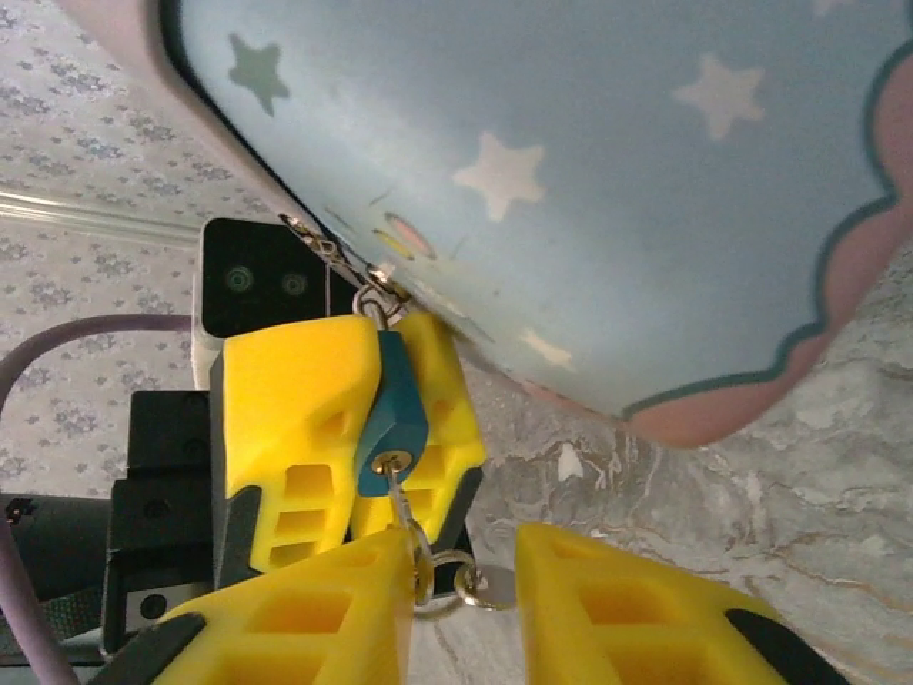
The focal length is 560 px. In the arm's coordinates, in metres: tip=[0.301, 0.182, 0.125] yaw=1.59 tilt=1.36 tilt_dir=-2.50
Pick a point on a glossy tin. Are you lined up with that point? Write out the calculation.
Glossy tin: pixel (599, 187)
Going straight down, the gripper lands at: (910, 567)
Offset right in the picture ~ 0.065 m, after correcting for the viewing angle (in raw pixels, the point is left of the landing spot)
Offset up in the picture ~ 0.021 m
Picture right, in the arm's axes = (cos(yaw), sin(yaw)) = (cos(1.59), sin(1.59)) = (-0.019, 1.000)
Picture up, in the arm's axes = (-sin(yaw), cos(yaw)) = (-1.000, -0.019)
Move = offset right * picture right + offset up * picture up = 0.065 * (-0.019, 1.000) + 0.021 * (-1.000, -0.019) = (-0.022, 0.065) m
Goal = tip + move = (0.301, 0.182) + (-0.022, 0.065) = (0.279, 0.247) m
Length of the move = sqrt((-0.022)**2 + 0.065**2) = 0.069 m
Lined up (within 0.02 m)? 0.069 >= 0.02, so no
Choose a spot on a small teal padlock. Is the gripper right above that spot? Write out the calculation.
Small teal padlock: pixel (393, 407)
Going straight down, the gripper lands at: (910, 567)
Offset right in the picture ~ 0.004 m
Offset up in the picture ~ 0.023 m
Picture right, in the arm's axes = (cos(yaw), sin(yaw)) = (cos(1.59), sin(1.59)) = (-0.019, 1.000)
Picture up, in the arm's axes = (-sin(yaw), cos(yaw)) = (-1.000, -0.019)
Move = offset right * picture right + offset up * picture up = 0.004 * (-0.019, 1.000) + 0.023 * (-1.000, -0.019) = (-0.023, 0.004) m
Goal = tip + move = (0.301, 0.182) + (-0.023, 0.004) = (0.278, 0.186) m
Length of the move = sqrt((-0.023)**2 + 0.004**2) = 0.023 m
Lined up (within 0.02 m)? 0.023 >= 0.02, so no
